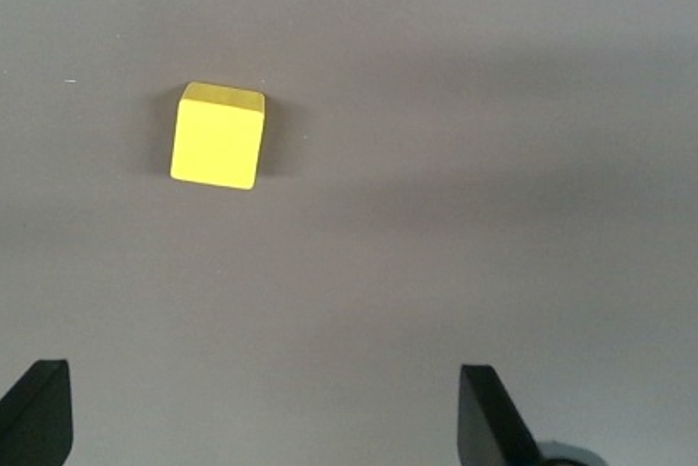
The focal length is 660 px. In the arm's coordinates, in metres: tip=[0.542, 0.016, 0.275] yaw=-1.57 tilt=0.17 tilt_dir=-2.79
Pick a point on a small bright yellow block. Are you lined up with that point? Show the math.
Small bright yellow block: at (221, 120)
Where the gripper would land: (267, 117)
Offset right in the picture ≈ -0.027 m
Offset up in the picture ≈ 0.011 m
Picture right, in the arm's axes = (cos(yaw), sin(yaw)) = (cos(-1.57), sin(-1.57)) = (0.001, -1.000)
Picture up, in the arm's axes = (-sin(yaw), cos(yaw)) = (1.000, 0.001)
Move = offset right · picture right + offset up · picture up = -0.027 · (0.001, -1.000) + 0.011 · (1.000, 0.001) = (0.011, 0.027) m
New position = tip + move = (0.542, 0.016) + (0.011, 0.027) = (0.553, 0.043) m
Length of the move = √(0.011² + 0.027²) = 0.029 m
Lined up (within 0.02 m)? 0.029 ≥ 0.02, so no
